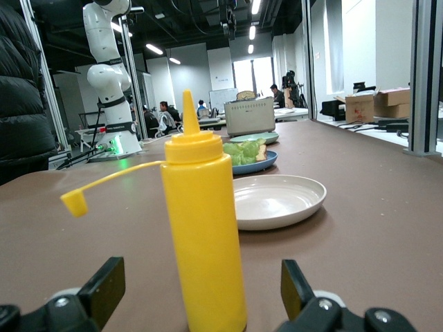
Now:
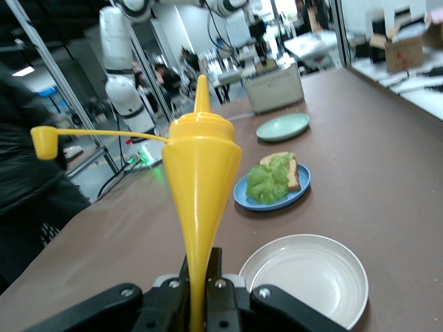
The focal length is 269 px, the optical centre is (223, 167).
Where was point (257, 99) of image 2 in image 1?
[234, 121]
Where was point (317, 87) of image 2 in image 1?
[286, 127]
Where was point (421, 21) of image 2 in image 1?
[373, 89]
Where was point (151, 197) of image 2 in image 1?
[115, 171]
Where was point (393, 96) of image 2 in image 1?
[350, 132]
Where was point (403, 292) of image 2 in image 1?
[355, 205]
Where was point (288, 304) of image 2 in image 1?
on the gripper
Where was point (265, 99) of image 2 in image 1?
[241, 123]
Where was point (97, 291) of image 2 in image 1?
[36, 217]
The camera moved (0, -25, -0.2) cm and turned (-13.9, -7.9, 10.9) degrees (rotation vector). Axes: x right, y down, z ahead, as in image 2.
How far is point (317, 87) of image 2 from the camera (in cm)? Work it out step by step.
In image 1: (286, 127)
Lens distortion: small
With the camera's turn undone = (286, 127) rotated by (13.9, 7.9, -10.9) degrees = (317, 36)
Parallax in y = 36 - 87 = -51 px
Pixels from centre = 36 - 167 = -131 px
Depth = (focal length * move down - pixels from centre * move ahead) / parallax = (269 * (-25) - (-131) * (-0.2)) / (-51) = (-6725 - 26.2) / (-51) = -6751.2 / (-51) = 132.4 cm
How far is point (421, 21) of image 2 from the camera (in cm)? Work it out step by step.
In image 1: (373, 89)
Lens distortion: small
With the camera's turn undone = (373, 89) rotated by (13.9, 7.9, -10.9) degrees = (421, -40)
Parallax in y = -40 - 21 = -61 px
Pixels from centre = -40 - 167 = -207 px
Depth = (focal length * move down - pixels from centre * move ahead) / parallax = (269 * (-25) - (-207) * (-0.2)) / (-61) = (-6725 - 41.4) / (-61) = -6766.4 / (-61) = 110.9 cm
